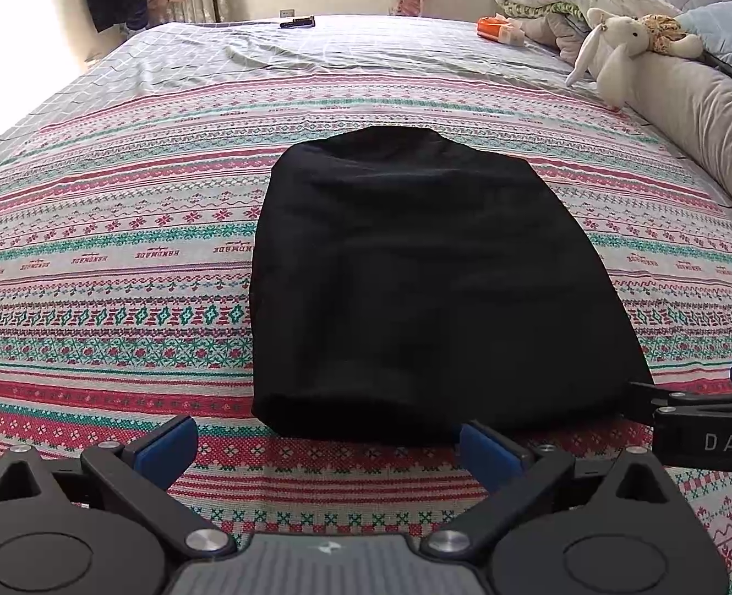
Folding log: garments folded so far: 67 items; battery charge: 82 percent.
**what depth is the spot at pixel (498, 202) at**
11.9 in

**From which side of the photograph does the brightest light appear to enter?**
The upper left side

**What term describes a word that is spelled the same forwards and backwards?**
Such a word is called a palindrome.

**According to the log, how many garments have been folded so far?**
The log states that 67 items have been folded so far.

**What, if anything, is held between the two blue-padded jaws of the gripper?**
Nothing

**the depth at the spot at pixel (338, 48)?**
31.3 in

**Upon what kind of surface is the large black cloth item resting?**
A bed with a patterned cover

